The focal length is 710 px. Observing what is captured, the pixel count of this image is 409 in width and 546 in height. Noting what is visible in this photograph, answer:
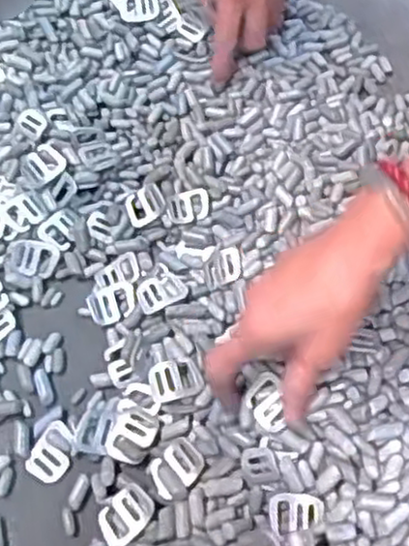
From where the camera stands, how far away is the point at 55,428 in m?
0.483

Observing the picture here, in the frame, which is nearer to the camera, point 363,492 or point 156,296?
point 363,492

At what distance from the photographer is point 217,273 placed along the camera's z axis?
518 millimetres

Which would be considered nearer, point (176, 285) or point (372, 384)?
point (372, 384)

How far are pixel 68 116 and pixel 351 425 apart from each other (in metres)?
0.322

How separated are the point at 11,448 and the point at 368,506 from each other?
0.226 meters

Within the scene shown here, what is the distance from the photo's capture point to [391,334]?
0.467 m

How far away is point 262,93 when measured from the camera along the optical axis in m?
0.578

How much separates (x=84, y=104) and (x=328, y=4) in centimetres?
24.2

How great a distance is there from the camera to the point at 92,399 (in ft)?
1.626

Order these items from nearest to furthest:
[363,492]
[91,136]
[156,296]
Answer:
[363,492] < [156,296] < [91,136]

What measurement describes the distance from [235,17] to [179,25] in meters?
0.069

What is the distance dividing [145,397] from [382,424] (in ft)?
0.505

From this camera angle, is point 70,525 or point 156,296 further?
point 156,296

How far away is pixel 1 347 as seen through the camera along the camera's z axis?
515mm

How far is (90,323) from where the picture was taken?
1.704ft

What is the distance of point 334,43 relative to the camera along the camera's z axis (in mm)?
600

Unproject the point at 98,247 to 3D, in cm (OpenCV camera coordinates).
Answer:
(-7.9, -2.1, 54.3)

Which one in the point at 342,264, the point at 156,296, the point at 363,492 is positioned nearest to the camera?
the point at 342,264

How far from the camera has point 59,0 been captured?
1.937 feet

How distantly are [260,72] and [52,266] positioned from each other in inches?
9.32

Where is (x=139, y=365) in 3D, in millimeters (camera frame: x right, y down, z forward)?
(-42, 60, 496)

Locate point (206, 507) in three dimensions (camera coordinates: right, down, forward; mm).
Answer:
(3, 136, 447)
